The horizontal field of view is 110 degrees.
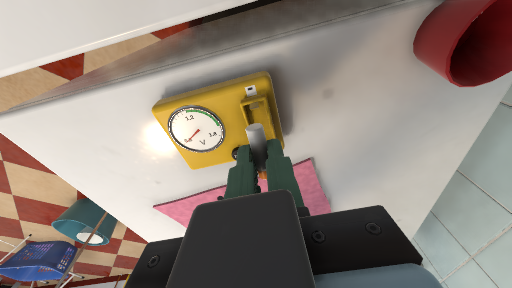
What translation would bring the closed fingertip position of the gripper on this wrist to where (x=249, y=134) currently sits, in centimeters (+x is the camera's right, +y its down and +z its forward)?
(-1.0, -1.7, -1.9)

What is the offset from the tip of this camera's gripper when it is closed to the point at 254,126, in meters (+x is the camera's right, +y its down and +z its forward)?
(-0.006, -0.023, -0.016)

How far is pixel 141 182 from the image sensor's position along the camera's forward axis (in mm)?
269

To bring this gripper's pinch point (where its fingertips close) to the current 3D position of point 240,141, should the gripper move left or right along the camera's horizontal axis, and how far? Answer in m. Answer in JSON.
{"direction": "left", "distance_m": 0.022}

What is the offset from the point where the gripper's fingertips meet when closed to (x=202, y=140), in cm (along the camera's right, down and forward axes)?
(-6.2, -1.4, 3.8)

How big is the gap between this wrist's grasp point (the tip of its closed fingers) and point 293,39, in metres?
0.11

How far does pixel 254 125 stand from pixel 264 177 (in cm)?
4.7

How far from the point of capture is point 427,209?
0.35 meters

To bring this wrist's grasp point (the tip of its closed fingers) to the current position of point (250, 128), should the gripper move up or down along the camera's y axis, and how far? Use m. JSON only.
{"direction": "up", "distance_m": 0.022}

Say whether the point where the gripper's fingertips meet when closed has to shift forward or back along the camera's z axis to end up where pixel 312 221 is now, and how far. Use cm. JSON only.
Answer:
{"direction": "back", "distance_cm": 9.1}

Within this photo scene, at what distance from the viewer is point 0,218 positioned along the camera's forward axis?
173.8cm

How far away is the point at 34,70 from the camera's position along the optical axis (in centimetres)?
95.2

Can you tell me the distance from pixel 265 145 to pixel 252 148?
11mm

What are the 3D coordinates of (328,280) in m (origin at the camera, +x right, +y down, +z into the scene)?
(0.020, 0.038, 0.050)

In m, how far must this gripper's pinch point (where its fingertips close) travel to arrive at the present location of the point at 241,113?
0.05

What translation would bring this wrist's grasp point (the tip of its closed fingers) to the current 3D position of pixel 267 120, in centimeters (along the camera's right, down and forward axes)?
(0.6, -3.3, 2.4)

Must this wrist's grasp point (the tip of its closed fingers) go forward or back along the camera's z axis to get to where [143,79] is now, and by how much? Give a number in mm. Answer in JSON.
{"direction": "forward", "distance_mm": 21}

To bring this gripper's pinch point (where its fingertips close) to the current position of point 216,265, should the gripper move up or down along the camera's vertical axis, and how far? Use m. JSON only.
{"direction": "down", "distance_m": 0.017}

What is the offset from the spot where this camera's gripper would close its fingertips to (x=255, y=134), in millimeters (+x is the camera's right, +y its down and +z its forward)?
(-5, -17, -20)
